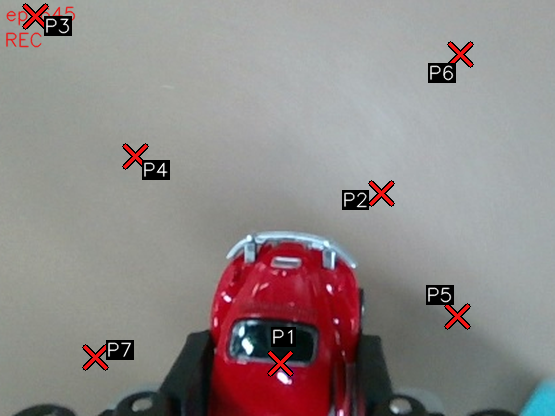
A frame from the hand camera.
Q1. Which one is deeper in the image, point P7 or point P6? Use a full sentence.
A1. Seen from the camera, of point P6 and point P7 the further one is point P7.

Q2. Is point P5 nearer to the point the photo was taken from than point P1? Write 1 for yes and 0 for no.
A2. 0

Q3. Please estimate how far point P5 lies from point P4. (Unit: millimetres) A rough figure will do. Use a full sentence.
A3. In the real scene, point P5 and point P4 are separated by 237 mm, point to point.

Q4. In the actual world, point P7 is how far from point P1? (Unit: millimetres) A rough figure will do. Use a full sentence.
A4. Point P7 and point P1 sit about 263 mm from each other.

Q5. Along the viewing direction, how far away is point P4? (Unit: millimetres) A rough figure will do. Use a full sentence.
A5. From the lens, point P4 is about 350 mm away.

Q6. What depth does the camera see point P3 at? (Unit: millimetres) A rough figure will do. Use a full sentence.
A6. Measured from the camera, point P3 is 354 mm away.

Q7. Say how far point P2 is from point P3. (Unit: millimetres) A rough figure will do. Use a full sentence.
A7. Going straight from point P2 to point P3 covers 263 mm.

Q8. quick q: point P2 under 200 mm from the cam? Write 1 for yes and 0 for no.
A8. 0

